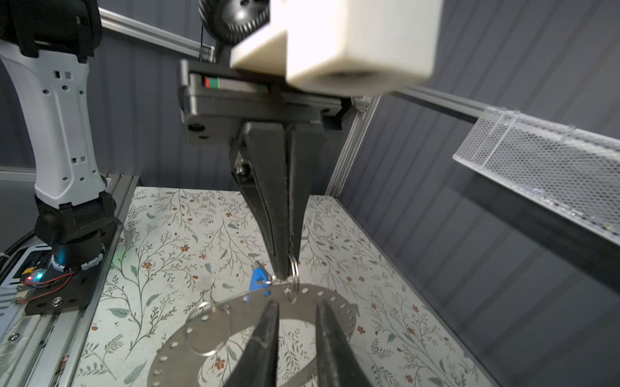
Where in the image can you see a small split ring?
(294, 271)

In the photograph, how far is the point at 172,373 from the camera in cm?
10.7

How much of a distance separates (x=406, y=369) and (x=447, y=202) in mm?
390

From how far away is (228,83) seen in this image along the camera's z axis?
106 millimetres

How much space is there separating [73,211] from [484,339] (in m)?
0.845

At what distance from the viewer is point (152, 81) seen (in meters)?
0.574

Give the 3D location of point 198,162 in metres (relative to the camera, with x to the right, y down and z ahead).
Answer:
(-0.328, -0.079, 0.711)

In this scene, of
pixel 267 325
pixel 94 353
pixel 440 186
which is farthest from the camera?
pixel 440 186

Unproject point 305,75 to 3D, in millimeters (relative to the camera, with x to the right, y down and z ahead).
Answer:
(2, -29, 60)

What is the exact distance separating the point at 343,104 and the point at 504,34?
638 millimetres

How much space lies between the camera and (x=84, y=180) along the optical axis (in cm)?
32.5

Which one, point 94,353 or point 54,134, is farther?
point 94,353

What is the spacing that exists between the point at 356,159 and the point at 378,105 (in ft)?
0.682

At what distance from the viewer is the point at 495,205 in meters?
0.500

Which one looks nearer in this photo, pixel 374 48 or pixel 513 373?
pixel 374 48

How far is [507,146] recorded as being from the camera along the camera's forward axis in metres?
0.394

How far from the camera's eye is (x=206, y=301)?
1.369 ft

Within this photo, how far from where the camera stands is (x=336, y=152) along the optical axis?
2.994 feet
